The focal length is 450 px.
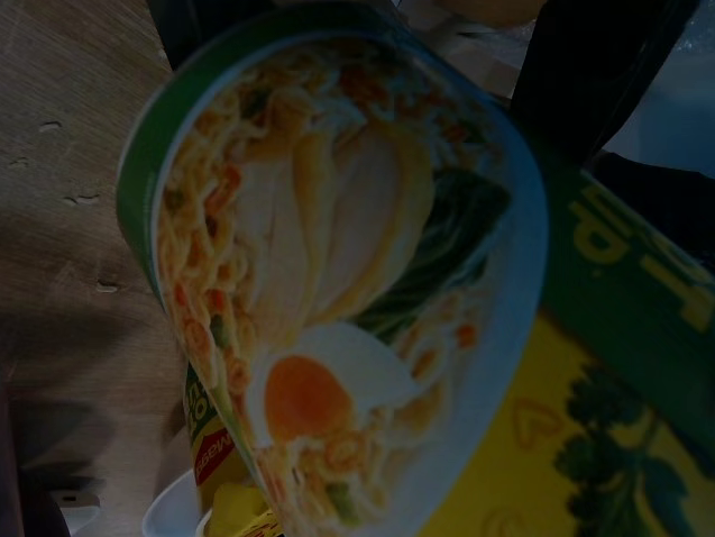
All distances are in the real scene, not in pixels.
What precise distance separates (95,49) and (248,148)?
0.117 meters

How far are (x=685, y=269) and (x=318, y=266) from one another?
0.143ft

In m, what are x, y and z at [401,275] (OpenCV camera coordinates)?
(0.005, 0.001, 0.052)

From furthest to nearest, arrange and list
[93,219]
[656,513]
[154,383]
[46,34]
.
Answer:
1. [154,383]
2. [93,219]
3. [46,34]
4. [656,513]

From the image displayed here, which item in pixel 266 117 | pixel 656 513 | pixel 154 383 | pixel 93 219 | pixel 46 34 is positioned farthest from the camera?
pixel 154 383

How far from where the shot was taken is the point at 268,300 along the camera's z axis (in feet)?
0.197

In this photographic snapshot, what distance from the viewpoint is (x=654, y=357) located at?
0.046m

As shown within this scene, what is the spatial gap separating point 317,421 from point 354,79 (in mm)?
47

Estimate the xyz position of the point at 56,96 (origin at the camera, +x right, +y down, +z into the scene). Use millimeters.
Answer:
(-98, -56, 145)

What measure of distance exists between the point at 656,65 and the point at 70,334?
0.241 m

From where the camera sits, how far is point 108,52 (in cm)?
14.4

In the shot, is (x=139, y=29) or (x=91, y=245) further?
(x=91, y=245)

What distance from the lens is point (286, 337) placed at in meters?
0.061

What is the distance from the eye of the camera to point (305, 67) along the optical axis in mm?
65

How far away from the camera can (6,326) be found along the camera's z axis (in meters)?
0.193

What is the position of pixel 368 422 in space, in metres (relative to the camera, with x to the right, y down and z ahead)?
(0.001, 0.019, 0.054)

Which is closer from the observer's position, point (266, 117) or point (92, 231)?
point (266, 117)

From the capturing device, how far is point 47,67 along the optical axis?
14.0 cm

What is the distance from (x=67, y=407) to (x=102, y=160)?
0.157m

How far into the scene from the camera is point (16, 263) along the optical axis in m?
0.176

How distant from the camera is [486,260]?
5.1 cm

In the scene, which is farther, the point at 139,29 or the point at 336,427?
the point at 139,29
